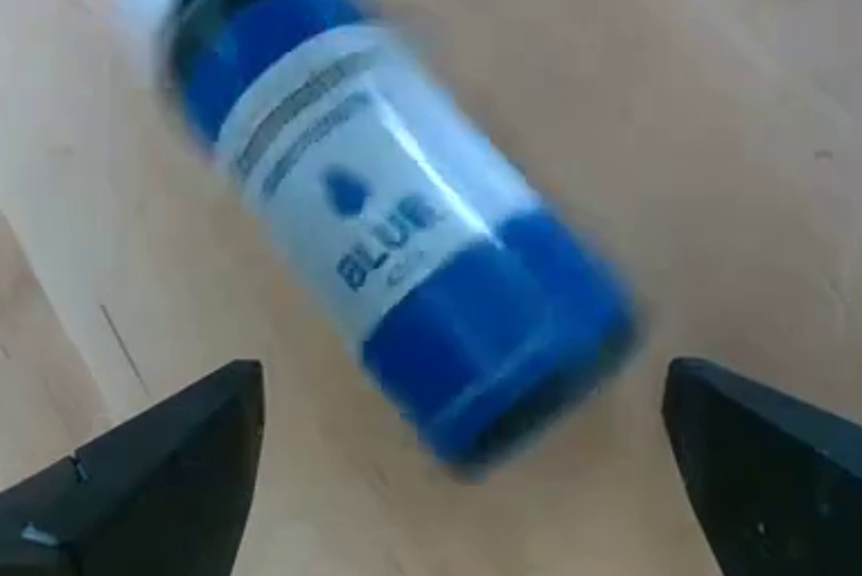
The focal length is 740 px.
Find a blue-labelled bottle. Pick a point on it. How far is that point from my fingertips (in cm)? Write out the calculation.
Where the fingertips would meet: at (486, 404), depth ≈ 10.9 cm
Blue-labelled bottle: at (459, 285), depth ≈ 8.8 cm
Ahead = object depth - fingertip depth = 8.8 - 10.9 = -2.1 cm
Right of the fingertips ≈ -0.5 cm
Down from the fingertips ≈ -1.8 cm
Straight-line distance = sqrt(ahead^2 + right^2 + down^2) = sqrt((-2.1)^2 + (-0.5)^2 + (-1.8)^2) = 2.8 cm
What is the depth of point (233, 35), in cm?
10.1
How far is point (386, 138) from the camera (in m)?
0.092
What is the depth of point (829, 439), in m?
0.081
